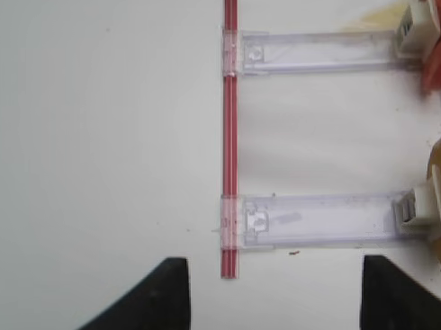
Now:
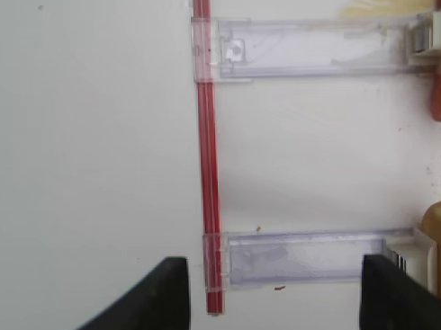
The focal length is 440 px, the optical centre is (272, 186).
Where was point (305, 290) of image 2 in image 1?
[319, 255]
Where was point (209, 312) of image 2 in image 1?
[223, 276]
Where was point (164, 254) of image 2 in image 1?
[184, 217]
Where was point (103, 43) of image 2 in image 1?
[153, 50]
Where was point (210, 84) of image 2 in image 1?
[234, 78]
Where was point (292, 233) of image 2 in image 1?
[306, 198]
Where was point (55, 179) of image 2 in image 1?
[96, 150]
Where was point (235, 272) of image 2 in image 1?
[250, 234]
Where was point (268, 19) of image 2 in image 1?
[283, 33]
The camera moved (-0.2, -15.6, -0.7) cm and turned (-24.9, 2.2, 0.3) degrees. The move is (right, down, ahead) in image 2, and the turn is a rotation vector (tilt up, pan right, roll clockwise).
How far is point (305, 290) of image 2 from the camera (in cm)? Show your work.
Match in image 1: (319, 255)
Lens distortion: small
Without the rotation = (319, 255) rotated by (24.9, -2.2, -0.3) degrees = (303, 60)
Shift in y = 60 - 290 = -230 px
Pixels from centre = 60 - 186 = -126 px
Depth = (focal length × move down - pixels from centre × move ahead) / shift = (440 × (-15.6) - (-126) × (-0.7)) / (-230) = (-6864 - 88.2) / (-230) = -6952.2 / (-230) = 30.2 cm
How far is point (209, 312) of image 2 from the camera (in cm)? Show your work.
Match in image 1: (223, 276)
Lens distortion: small
Without the rotation = (223, 276) rotated by (24.9, -2.2, -0.3) degrees = (205, 82)
Shift in y = 82 - 312 = -230 px
Pixels from centre = 82 - 186 = -104 px
Depth = (focal length × move down - pixels from centre × move ahead) / shift = (440 × (-15.6) - (-104) × (-0.7)) / (-230) = (-6864 - 72.8) / (-230) = -6936.8 / (-230) = 30.2 cm
